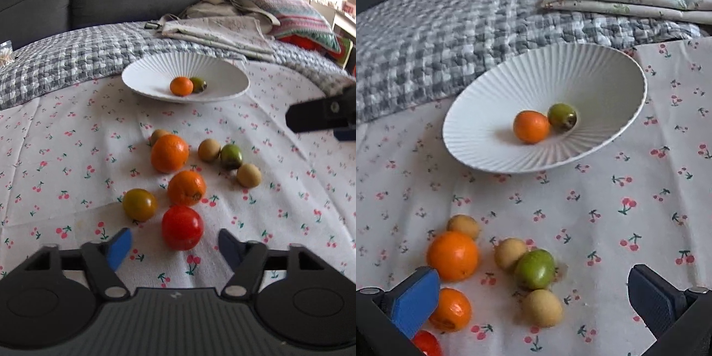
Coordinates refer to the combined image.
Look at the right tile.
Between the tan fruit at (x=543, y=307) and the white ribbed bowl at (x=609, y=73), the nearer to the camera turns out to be the tan fruit.
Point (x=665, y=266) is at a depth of twenty-five centimetres.
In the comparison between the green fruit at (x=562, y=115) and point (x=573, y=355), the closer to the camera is point (x=573, y=355).
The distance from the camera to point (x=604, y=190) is thirty-two centimetres.
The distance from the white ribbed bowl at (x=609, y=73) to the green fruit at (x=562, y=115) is eight centimetres.
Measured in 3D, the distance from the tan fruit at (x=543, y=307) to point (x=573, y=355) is four centimetres.
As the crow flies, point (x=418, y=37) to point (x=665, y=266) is forty-nine centimetres.
